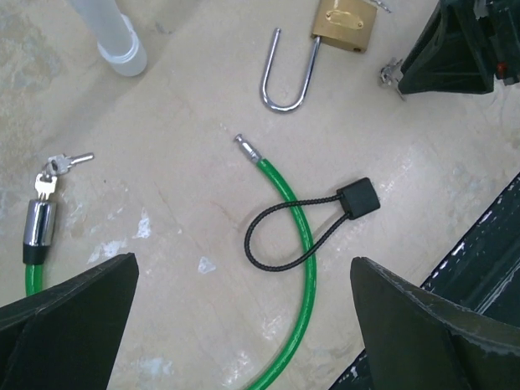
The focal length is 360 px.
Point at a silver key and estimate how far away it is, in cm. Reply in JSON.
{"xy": [62, 162], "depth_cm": 33.5}
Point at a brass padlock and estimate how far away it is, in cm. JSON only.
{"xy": [343, 23], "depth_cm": 34.8}
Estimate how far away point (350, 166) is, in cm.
36.6
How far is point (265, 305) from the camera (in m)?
0.359
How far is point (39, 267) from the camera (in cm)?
32.9
